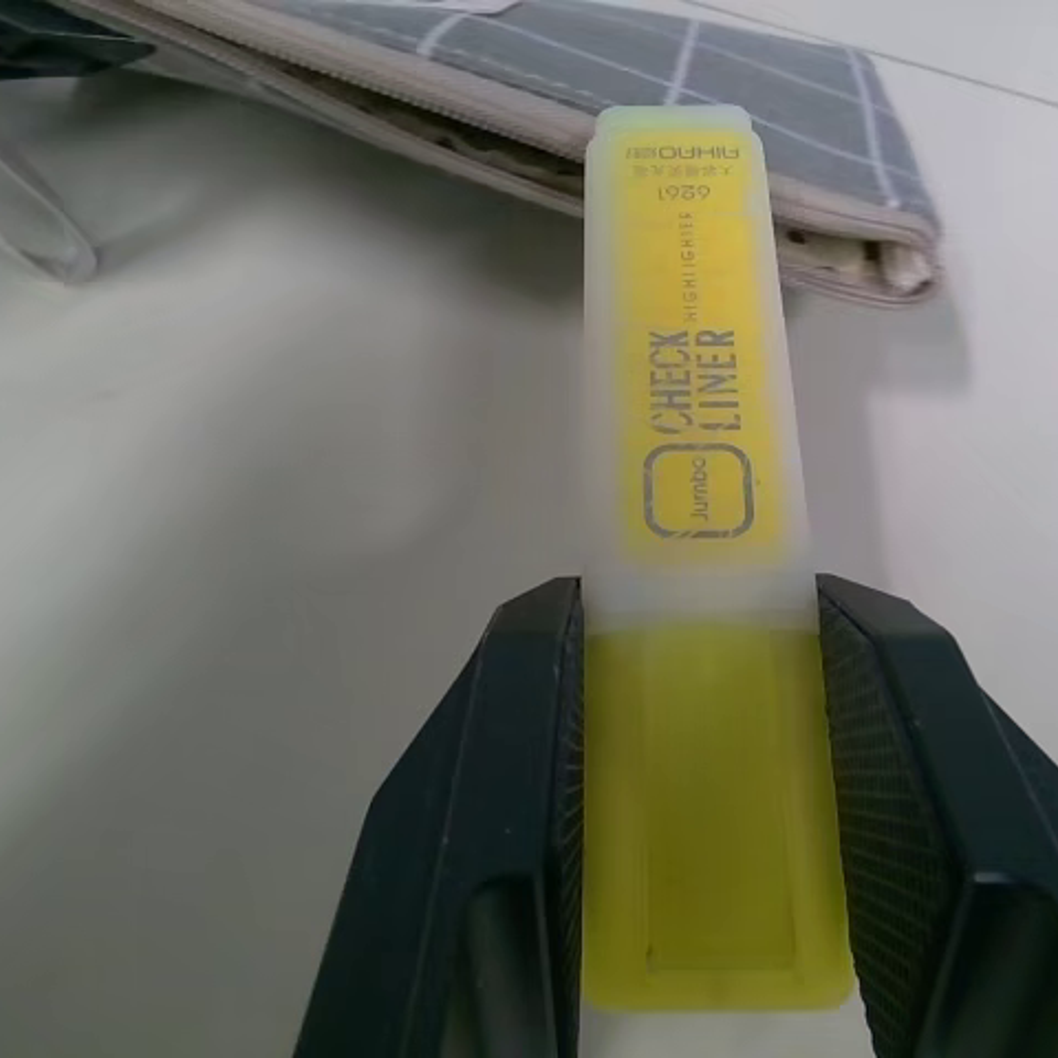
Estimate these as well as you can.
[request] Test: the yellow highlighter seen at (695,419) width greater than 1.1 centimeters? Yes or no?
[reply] yes
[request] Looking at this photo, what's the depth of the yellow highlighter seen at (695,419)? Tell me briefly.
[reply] Roughly 9.7 centimeters from the viewpoint.
